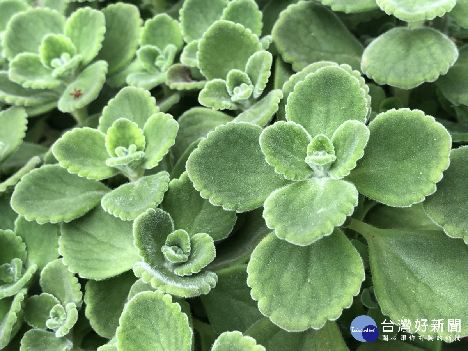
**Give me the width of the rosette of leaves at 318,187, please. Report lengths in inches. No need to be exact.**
3 inches.

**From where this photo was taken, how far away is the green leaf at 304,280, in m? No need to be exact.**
0.24 meters.

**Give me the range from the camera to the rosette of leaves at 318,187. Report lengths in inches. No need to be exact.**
10 inches.

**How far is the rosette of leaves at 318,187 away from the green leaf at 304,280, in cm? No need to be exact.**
3 centimeters.

